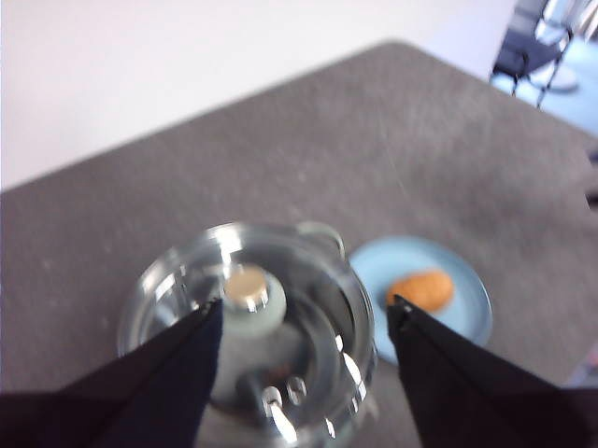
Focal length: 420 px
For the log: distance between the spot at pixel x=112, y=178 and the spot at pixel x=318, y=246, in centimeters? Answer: 44.0 centimeters
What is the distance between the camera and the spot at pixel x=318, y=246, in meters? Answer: 0.487 meters
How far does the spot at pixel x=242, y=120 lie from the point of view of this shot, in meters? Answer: 0.869 meters
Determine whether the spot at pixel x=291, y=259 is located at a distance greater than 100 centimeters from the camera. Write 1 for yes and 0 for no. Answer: 0
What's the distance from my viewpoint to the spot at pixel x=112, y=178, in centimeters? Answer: 73.6 centimeters
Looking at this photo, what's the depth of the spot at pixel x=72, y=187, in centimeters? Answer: 71.8 centimeters
